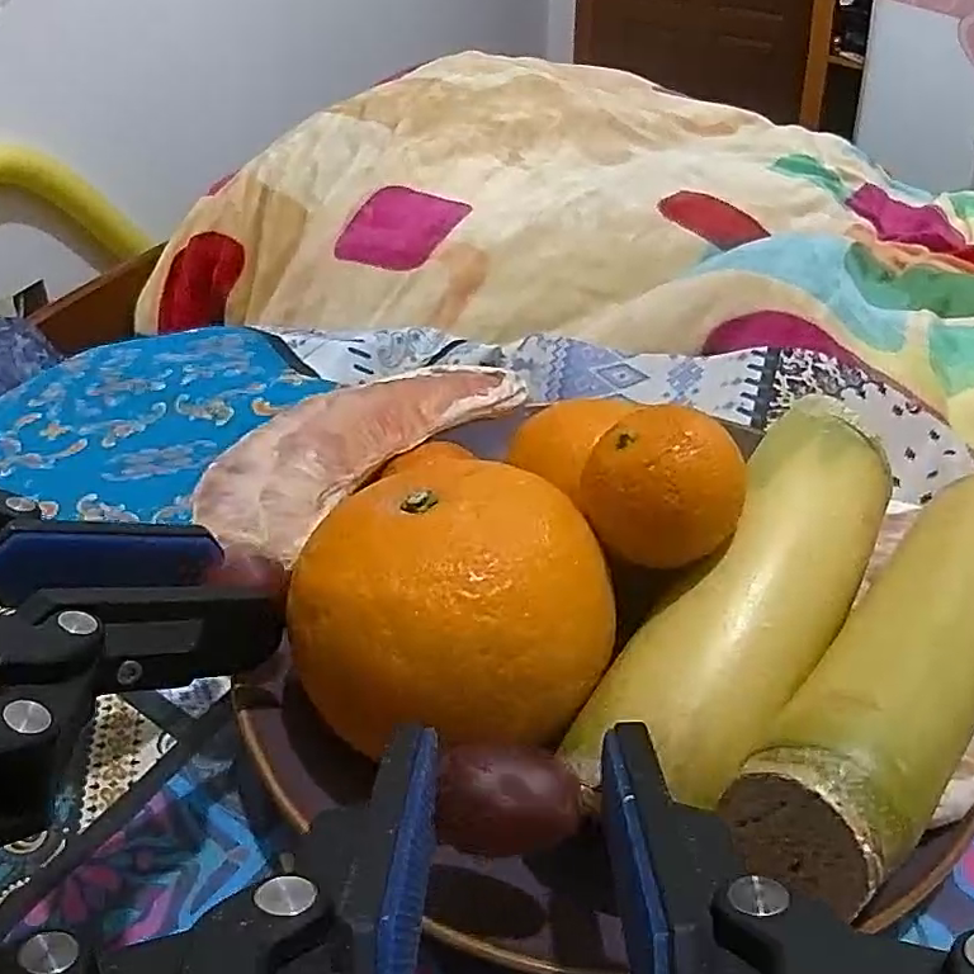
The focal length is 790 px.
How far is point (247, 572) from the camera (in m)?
0.167
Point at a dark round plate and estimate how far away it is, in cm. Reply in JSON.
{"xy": [544, 917], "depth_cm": 13.3}
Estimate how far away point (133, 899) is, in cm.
14.4
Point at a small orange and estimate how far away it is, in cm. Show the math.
Pixel: (663, 477)
Edge pixels: (597, 533), (732, 439)
Size in pixels = √((732 - 597)² + (533 - 439)²) = 165 px
True size ≈ 3.3 cm
Distance from the camera = focal length × true size / size in pixels = 790 × 3.3 / 165 = 15.8 cm
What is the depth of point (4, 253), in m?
1.032
